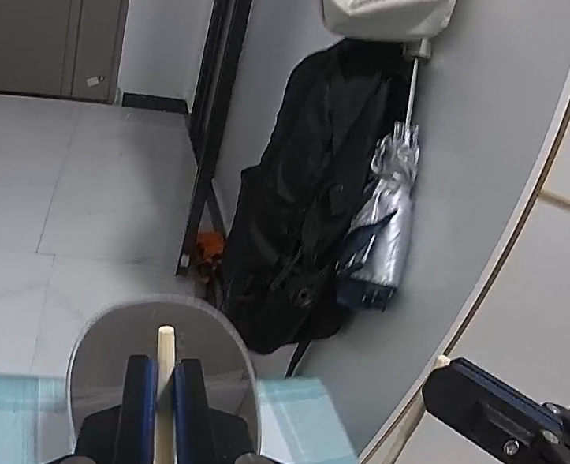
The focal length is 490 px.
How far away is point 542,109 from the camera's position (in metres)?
0.42

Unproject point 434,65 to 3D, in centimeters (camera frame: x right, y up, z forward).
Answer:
(20.1, 20.8, 58.1)

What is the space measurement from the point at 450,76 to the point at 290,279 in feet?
1.08

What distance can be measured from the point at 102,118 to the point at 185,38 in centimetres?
62.4

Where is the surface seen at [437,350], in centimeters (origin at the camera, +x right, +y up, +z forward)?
(18.4, -13.3, 54.2)

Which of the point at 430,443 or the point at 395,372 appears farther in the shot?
the point at 430,443

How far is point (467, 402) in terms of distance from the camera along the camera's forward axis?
14.9cm

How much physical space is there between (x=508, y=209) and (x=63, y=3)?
2.39 meters

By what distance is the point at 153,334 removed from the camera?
280mm

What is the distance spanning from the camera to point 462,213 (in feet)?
1.74

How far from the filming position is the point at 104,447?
0.275ft

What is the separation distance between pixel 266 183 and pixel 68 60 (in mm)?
2140

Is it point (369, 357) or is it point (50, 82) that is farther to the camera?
point (50, 82)

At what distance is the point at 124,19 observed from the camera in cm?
224.5

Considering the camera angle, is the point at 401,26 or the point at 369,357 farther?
the point at 369,357

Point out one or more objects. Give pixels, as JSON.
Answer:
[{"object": "pale wooden chopstick", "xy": [163, 346]}]

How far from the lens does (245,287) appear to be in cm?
68.3

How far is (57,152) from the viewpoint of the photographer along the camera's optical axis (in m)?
1.77
